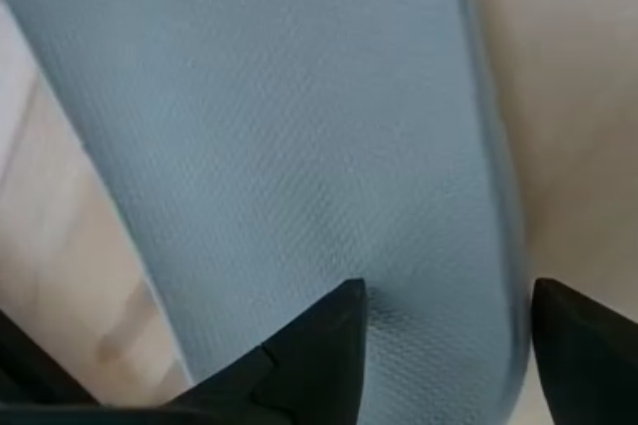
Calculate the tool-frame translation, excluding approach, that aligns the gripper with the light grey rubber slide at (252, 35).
4.0 centimetres left / 5.2 centimetres up
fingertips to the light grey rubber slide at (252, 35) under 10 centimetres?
yes
